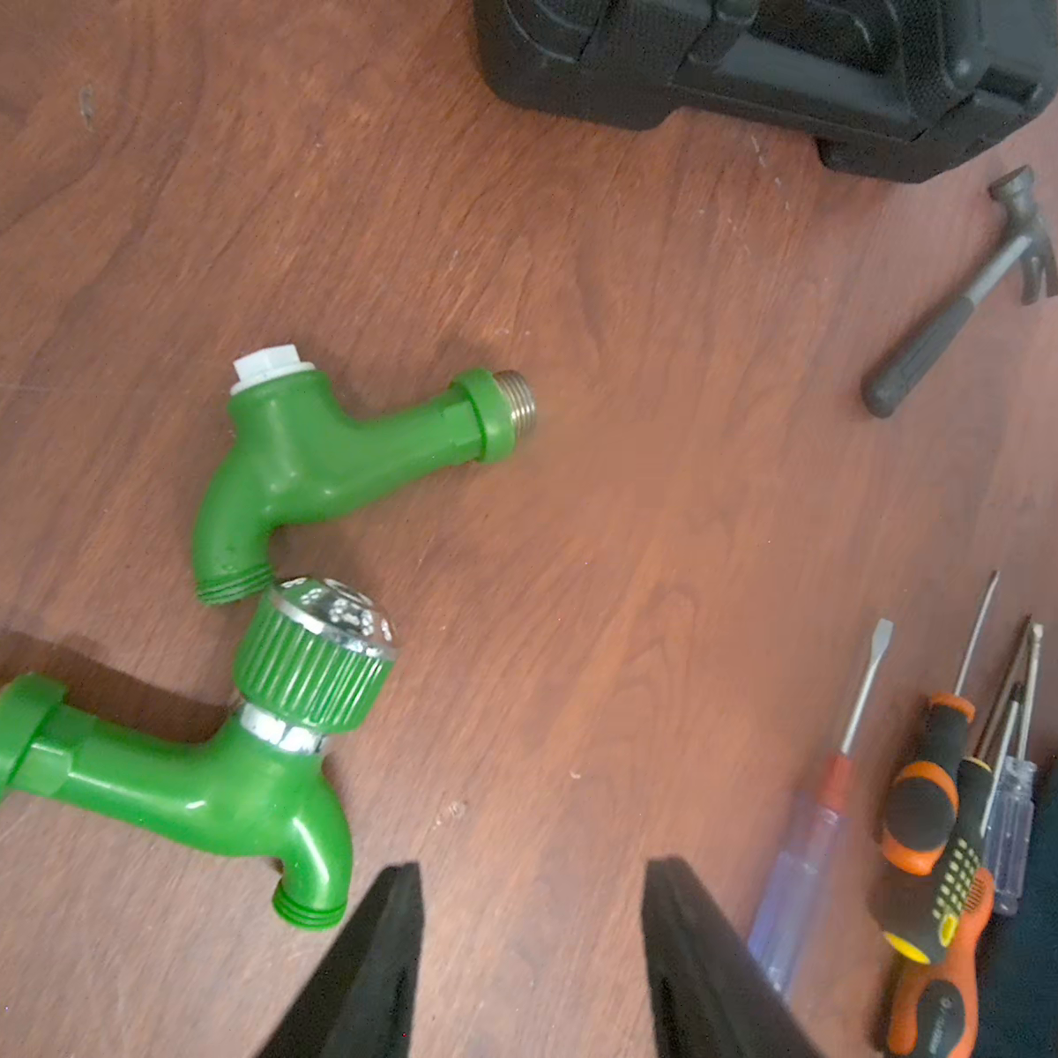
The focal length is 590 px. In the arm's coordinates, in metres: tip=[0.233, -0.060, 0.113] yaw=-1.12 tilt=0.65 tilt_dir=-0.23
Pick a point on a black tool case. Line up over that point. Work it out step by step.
Black tool case: pixel (906, 82)
Spot straight below the gripper: (399, 709)
Error right in the picture ~ 0.182 m
Error up in the picture ~ 0.215 m
Picture right, in the arm's axes = (cos(yaw), sin(yaw)) = (cos(-1.12), sin(-1.12)) = (0.436, -0.900)
Picture up, in the arm's axes = (-sin(yaw), cos(yaw)) = (0.900, 0.436)
Move = error right * picture right + error up * picture up = 0.182 * (0.436, -0.900) + 0.215 * (0.900, 0.436) = (0.273, -0.070) m
Target = tip + move = (0.233, -0.060) + (0.273, -0.070) = (0.506, -0.130) m
Distance to move = sqrt(0.273**2 + (-0.070)**2) = 0.282 m
Lined up already (within 0.02 m)? 0.282 >= 0.02, so no
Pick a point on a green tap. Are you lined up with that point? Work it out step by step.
Green tap: pixel (313, 465)
Spot straight below the gripper: (399, 709)
Error right in the picture ~ -0.028 m
Error up in the picture ~ 0.070 m
Picture right, in the arm's axes = (cos(yaw), sin(yaw)) = (cos(-1.12), sin(-1.12)) = (0.436, -0.900)
Picture up, in the arm's axes = (-sin(yaw), cos(yaw)) = (0.900, 0.436)
Move = error right * picture right + error up * picture up = -0.028 * (0.436, -0.900) + 0.070 * (0.900, 0.436) = (0.051, 0.056) m
Target = tip + move = (0.233, -0.060) + (0.051, 0.056) = (0.284, -0.004) m
Distance to move = sqrt(0.051**2 + 0.056**2) = 0.076 m
Lined up (within 0.02 m)? 0.076 >= 0.02, so no
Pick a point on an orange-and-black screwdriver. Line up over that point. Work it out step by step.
Orange-and-black screwdriver: pixel (924, 787)
Spot straight below the gripper: (399, 709)
Error right in the picture ~ 0.238 m
Error up in the picture ~ -0.056 m
Picture right, in the arm's axes = (cos(yaw), sin(yaw)) = (cos(-1.12), sin(-1.12)) = (0.436, -0.900)
Picture up, in the arm's axes = (-sin(yaw), cos(yaw)) = (0.900, 0.436)
Move = error right * picture right + error up * picture up = 0.238 * (0.436, -0.900) + (-0.056) * (0.900, 0.436) = (0.053, -0.239) m
Target = tip + move = (0.233, -0.060) + (0.053, -0.239) = (0.286, -0.299) m
Distance to move = sqrt(0.053**2 + (-0.239)**2) = 0.245 m
Lined up already (within 0.02 m)? 0.245 >= 0.02, so no
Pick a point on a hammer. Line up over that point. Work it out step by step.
Hammer: pixel (1024, 248)
Spot straight below the gripper: (399, 709)
Error right in the picture ~ 0.336 m
Error up in the picture ~ 0.202 m
Picture right, in the arm's axes = (cos(yaw), sin(yaw)) = (cos(-1.12), sin(-1.12)) = (0.436, -0.900)
Picture up, in the arm's axes = (-sin(yaw), cos(yaw)) = (0.900, 0.436)
Move = error right * picture right + error up * picture up = 0.336 * (0.436, -0.900) + 0.202 * (0.900, 0.436) = (0.328, -0.214) m
Target = tip + move = (0.233, -0.060) + (0.328, -0.214) = (0.561, -0.274) m
Distance to move = sqrt(0.328**2 + (-0.214)**2) = 0.392 m
Lined up already (within 0.02 m)? 0.392 >= 0.02, so no
